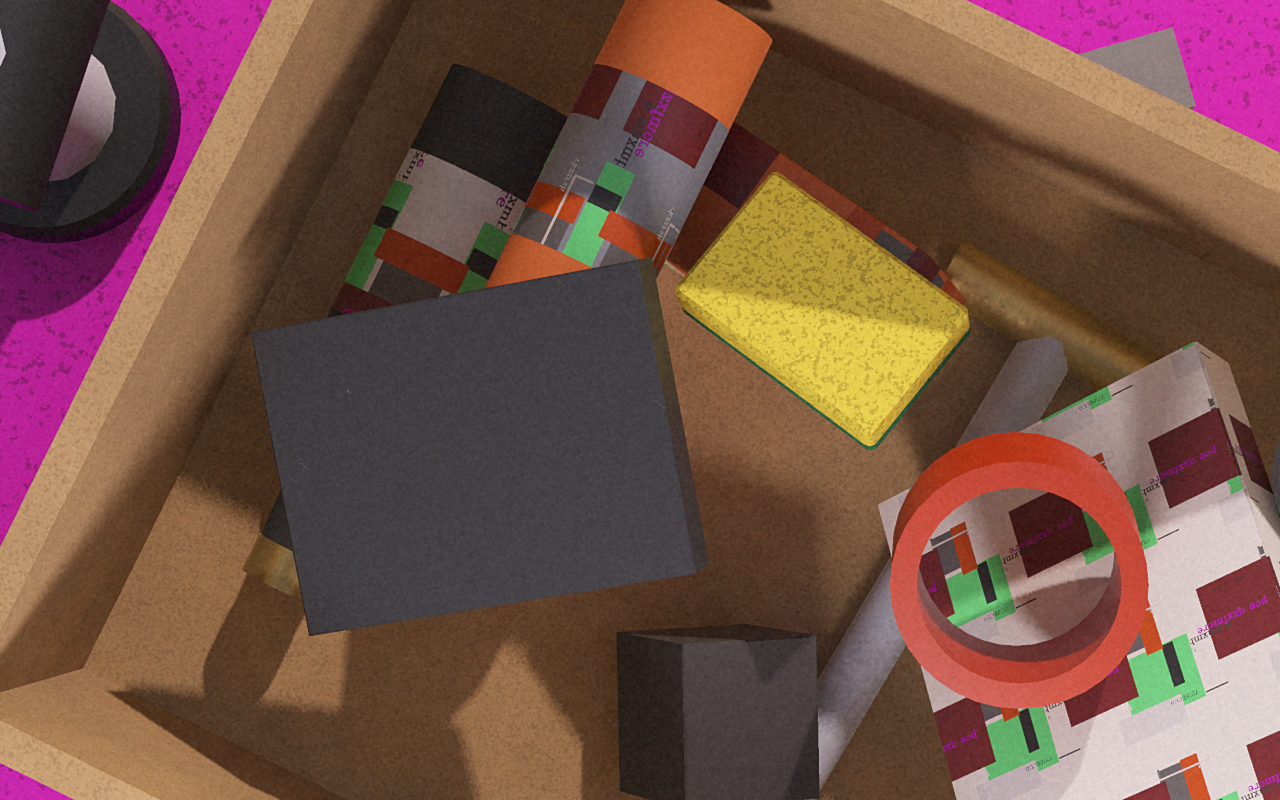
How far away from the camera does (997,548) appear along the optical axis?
1189 millimetres

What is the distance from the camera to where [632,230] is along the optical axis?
1.14 metres

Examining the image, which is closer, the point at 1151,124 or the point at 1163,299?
the point at 1151,124

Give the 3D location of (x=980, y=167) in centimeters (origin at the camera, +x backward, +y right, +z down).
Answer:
(-127.7, 14.8, -10.1)

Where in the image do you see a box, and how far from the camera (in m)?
[718, 713], 1.190 m

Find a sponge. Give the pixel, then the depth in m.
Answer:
[823, 310], 1.138 m

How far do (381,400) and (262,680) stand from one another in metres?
0.20

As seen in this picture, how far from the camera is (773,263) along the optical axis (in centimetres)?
114.6

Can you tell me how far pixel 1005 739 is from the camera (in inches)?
45.68

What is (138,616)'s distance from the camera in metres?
1.27

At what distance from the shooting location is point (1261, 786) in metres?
1.09

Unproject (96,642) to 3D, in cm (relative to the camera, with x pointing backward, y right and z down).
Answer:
(-127.2, -23.5, 10.5)

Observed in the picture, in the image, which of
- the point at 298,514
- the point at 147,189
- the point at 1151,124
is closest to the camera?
the point at 1151,124

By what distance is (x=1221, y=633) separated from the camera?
1117 mm

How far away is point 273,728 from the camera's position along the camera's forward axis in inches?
50.02

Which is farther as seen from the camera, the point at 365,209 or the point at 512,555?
the point at 365,209

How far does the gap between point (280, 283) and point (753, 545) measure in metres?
0.23

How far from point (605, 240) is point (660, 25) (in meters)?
0.09

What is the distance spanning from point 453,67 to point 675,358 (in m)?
0.16
